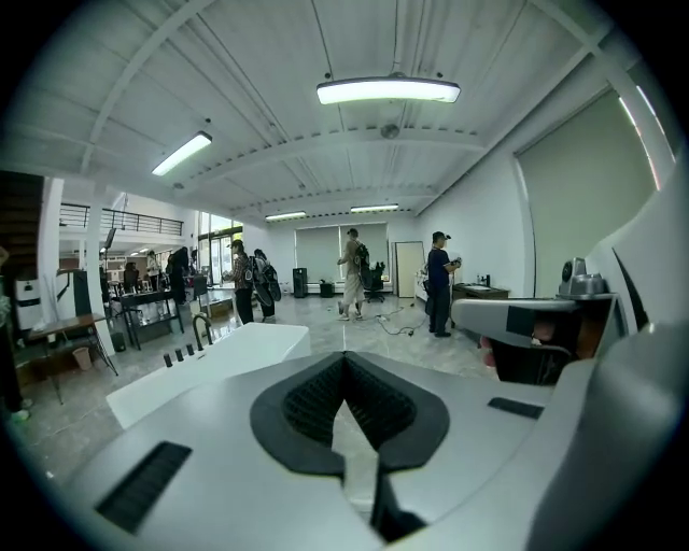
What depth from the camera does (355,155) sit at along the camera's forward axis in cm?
232.0

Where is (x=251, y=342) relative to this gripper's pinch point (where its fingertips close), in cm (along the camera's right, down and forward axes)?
(-74.4, 52.6, 105.2)

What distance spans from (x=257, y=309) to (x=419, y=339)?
3688 millimetres

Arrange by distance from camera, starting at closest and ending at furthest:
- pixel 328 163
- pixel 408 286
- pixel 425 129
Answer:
pixel 425 129, pixel 328 163, pixel 408 286

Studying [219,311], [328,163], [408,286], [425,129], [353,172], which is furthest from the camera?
[408,286]

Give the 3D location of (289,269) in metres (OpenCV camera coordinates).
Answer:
(-1.800, -0.066, 5.362)

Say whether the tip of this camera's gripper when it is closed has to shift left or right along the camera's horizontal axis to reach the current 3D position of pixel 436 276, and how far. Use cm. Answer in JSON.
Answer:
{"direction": "right", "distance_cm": 133.8}

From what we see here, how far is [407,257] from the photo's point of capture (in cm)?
498.0

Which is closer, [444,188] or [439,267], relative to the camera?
[439,267]

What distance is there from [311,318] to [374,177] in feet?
10.754

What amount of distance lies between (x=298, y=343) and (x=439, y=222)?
4.140m

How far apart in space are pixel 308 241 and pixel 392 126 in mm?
4291

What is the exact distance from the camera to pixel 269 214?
416.7 cm

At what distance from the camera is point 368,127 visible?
66.22 inches

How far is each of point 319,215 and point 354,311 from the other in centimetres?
329.1

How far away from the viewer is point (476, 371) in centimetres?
126.0

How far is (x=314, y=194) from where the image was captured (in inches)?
148.66

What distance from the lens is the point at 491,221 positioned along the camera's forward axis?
1.912 meters

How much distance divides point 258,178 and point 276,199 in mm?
1140

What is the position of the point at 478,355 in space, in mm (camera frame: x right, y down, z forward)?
(1659, 1029, 1515)

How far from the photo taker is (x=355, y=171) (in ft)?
9.367

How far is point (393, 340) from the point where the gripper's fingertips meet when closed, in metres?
2.445

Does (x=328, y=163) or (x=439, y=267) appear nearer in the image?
(x=439, y=267)

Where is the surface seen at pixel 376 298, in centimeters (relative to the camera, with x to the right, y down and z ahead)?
(106.2, 85.1, 500.1)

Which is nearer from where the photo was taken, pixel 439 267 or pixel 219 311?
pixel 439 267

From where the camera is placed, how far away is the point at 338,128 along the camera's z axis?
169.1cm

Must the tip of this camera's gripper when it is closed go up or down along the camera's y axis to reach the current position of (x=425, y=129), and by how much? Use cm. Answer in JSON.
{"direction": "up", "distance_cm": 190.3}
